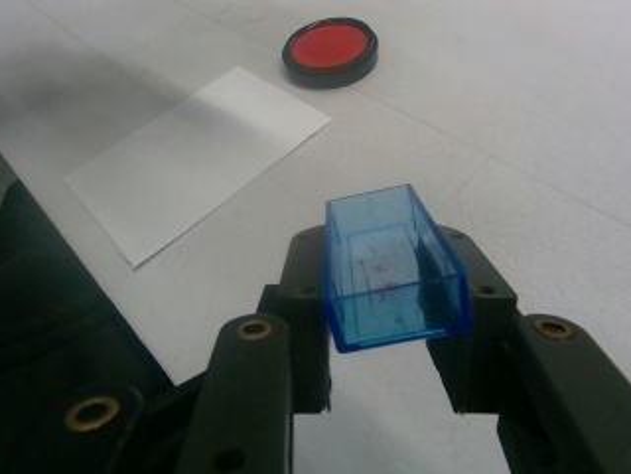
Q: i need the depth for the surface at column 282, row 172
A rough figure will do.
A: 26 cm
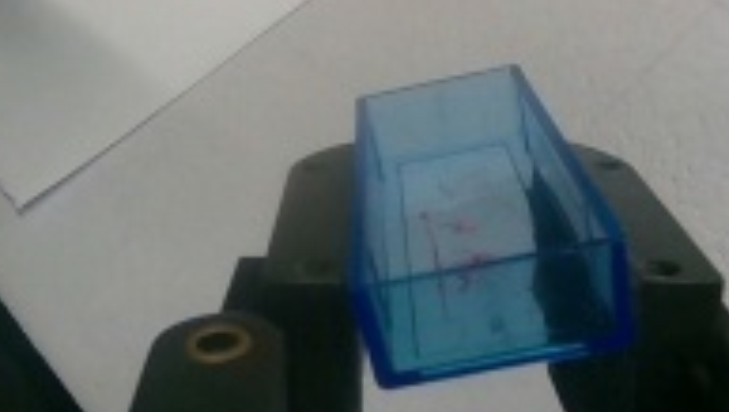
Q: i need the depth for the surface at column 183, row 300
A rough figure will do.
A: 21 cm
